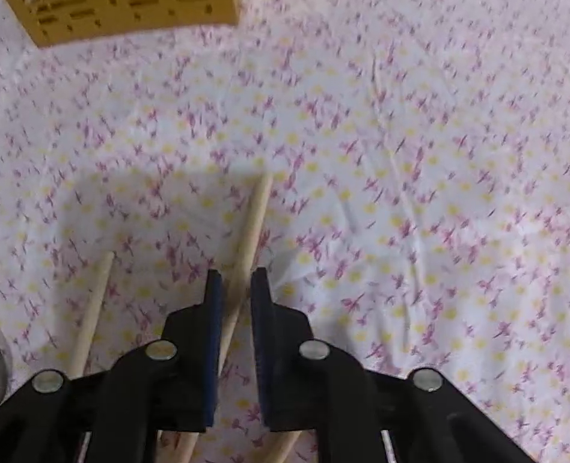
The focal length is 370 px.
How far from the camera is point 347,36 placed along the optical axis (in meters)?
0.181

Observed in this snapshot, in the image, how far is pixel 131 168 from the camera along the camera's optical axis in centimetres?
15.7

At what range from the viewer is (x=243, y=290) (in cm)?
13.7

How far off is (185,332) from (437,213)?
0.359ft

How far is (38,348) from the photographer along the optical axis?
12.9 cm

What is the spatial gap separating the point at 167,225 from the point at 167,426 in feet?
0.309

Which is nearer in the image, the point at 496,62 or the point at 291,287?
the point at 291,287

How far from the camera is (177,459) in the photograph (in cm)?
11.6

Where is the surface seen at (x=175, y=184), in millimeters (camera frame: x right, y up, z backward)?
(-47, 20, -154)

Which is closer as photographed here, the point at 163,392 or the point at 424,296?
the point at 163,392

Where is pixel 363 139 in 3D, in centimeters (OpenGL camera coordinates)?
(3.5, 4.0, -15.8)

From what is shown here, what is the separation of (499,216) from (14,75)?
298mm

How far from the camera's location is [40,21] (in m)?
0.176

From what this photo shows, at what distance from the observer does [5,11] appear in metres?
0.215

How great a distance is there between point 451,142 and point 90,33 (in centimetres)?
22.3

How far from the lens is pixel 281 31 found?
0.604 ft

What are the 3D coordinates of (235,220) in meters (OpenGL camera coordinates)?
(-0.020, 0.004, -0.147)

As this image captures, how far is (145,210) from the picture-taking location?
15.0 cm

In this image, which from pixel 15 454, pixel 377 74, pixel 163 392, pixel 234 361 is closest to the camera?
pixel 15 454

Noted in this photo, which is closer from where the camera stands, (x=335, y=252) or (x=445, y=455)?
(x=445, y=455)

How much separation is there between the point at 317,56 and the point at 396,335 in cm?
13.8

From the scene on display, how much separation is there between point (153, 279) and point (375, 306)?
0.086 meters

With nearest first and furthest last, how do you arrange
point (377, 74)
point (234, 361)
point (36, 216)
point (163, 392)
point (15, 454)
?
point (15, 454), point (163, 392), point (234, 361), point (36, 216), point (377, 74)
